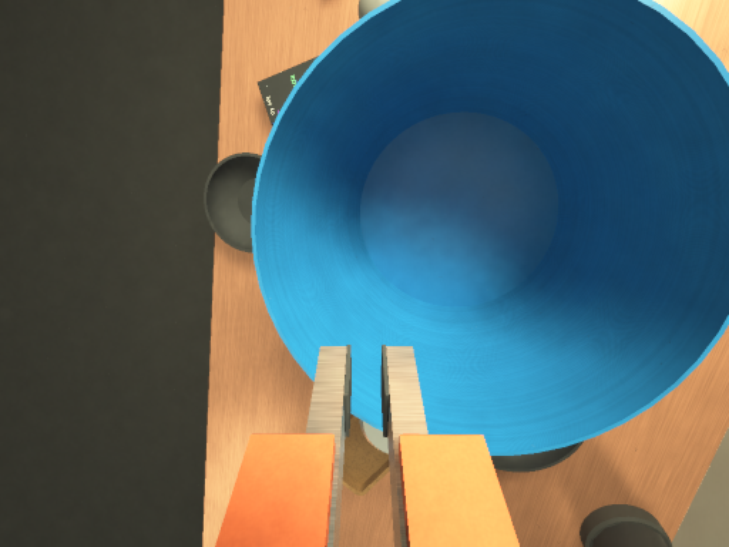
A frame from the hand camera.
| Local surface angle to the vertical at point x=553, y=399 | 2° |
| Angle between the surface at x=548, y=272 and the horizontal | 75° |
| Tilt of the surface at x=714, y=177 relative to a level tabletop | 89° |
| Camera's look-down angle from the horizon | 73° |
